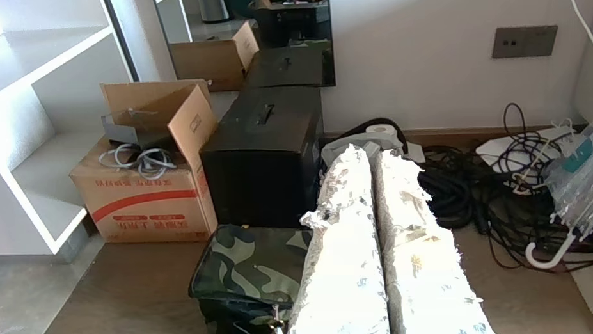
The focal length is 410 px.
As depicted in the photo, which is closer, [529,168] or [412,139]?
[529,168]

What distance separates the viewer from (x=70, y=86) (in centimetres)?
142.2

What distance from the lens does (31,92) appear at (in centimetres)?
142.2

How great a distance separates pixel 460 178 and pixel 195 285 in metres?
0.824

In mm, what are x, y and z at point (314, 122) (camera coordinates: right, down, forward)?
(54, -124, 1181)

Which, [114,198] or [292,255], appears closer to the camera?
[292,255]

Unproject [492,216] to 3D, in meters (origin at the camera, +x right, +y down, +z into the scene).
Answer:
(0.536, 0.135, 1.071)

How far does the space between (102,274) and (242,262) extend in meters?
0.482

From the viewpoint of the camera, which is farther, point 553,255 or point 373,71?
point 373,71

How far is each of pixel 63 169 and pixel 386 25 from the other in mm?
1059

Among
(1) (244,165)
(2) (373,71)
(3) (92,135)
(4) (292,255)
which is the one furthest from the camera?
(3) (92,135)

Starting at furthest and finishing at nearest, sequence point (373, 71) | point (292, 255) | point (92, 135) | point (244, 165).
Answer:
1. point (92, 135)
2. point (373, 71)
3. point (244, 165)
4. point (292, 255)

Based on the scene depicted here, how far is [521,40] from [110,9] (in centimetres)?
121.8

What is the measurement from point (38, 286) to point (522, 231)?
4.119ft

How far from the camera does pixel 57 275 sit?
1115 mm

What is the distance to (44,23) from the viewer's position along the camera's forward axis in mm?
1306

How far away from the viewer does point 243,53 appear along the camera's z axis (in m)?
1.503

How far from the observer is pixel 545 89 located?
126.5 cm

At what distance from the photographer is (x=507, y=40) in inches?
47.14

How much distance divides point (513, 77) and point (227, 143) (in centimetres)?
90.8

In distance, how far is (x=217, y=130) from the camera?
113.6 cm

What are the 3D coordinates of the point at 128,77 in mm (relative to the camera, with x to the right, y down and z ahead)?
(-528, -281, 1380)

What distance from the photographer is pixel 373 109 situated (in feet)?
4.515
